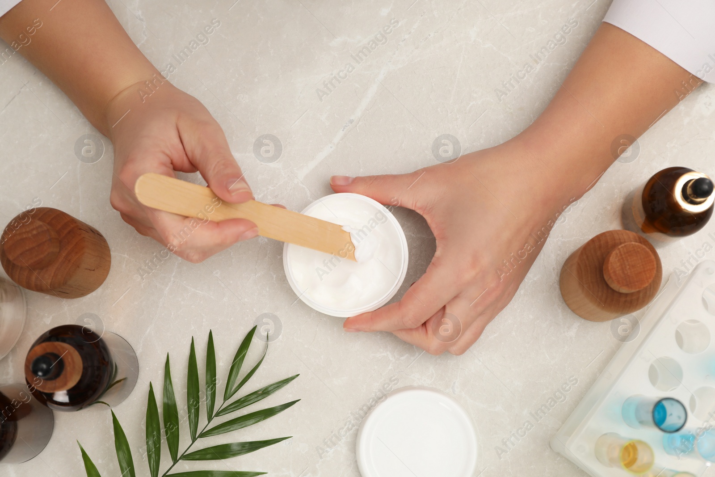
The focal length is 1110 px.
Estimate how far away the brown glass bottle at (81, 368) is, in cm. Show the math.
Edges: (24, 369), (138, 369)
Actual size ≈ 6.0 cm
Apparent size = 138 - 24 = 114 px
Depth = focal length * actual size / apparent size = 1110 * 6.0 / 114 = 58.4 cm
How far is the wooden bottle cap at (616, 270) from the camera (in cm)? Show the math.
Edges: (559, 276), (661, 276)
Actual size ≈ 5.6 cm
Apparent size = 661 - 559 = 102 px
Depth = focal length * actual size / apparent size = 1110 * 5.6 / 102 = 60.9 cm
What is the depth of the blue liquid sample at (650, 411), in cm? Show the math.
Edges: (621, 411), (686, 416)
Actual size ≈ 3.6 cm
Apparent size = sqrt((686 - 621)^2 + (416 - 411)^2) = 65 px
Depth = focal length * actual size / apparent size = 1110 * 3.6 / 65 = 61.5 cm
